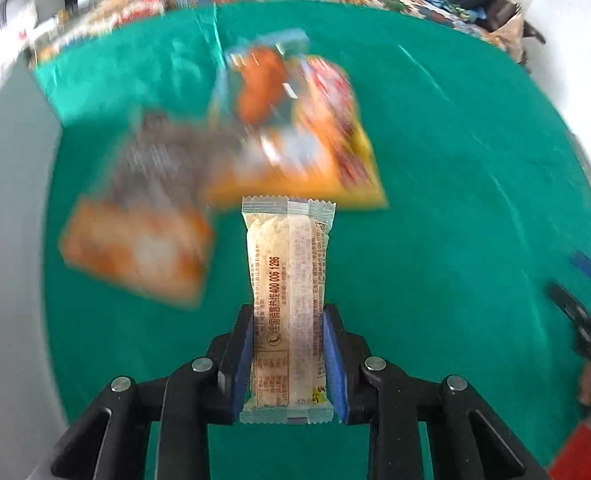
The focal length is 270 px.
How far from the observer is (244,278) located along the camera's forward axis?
152 millimetres

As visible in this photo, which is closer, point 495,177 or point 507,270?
point 507,270

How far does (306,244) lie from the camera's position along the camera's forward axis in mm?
119

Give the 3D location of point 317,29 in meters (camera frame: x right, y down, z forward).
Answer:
(0.030, -0.269, 0.270)

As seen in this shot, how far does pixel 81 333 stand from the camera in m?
0.125

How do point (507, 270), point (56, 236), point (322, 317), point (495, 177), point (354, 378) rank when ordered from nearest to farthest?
point (354, 378) → point (322, 317) → point (56, 236) → point (507, 270) → point (495, 177)

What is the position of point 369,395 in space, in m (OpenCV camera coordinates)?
(0.021, 0.044, 0.066)

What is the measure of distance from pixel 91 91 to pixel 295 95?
0.738 feet

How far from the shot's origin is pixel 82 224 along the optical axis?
147mm

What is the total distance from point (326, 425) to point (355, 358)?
82 millimetres

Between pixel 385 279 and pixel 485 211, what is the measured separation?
124 millimetres

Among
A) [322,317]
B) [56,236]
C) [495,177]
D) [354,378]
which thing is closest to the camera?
[354,378]

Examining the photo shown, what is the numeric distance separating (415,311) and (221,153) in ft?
0.541

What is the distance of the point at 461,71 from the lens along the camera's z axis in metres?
0.289

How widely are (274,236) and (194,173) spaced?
0.089 m

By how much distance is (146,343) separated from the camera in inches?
5.15

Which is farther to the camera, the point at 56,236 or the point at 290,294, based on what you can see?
the point at 56,236

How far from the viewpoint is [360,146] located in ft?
0.593

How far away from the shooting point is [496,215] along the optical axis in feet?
0.638

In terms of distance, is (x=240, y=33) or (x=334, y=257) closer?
(x=334, y=257)

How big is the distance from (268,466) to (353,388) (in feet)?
0.335

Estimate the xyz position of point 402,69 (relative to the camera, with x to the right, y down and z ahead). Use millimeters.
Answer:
(126, -198, 255)

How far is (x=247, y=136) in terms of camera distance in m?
0.178
